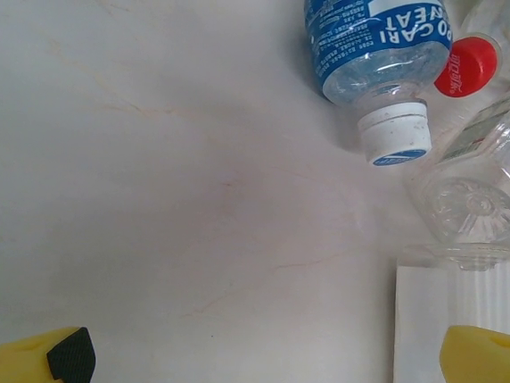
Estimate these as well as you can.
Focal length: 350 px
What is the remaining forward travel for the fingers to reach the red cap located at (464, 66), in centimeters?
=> Roughly 13.6 cm.
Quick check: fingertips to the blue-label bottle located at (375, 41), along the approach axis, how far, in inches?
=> Roughly 3.9 in.
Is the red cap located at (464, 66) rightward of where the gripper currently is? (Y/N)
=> Y.
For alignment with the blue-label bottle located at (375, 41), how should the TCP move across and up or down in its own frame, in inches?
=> Right: 1.9 in; up: 2.9 in.
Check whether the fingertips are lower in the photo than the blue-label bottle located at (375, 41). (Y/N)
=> Y.
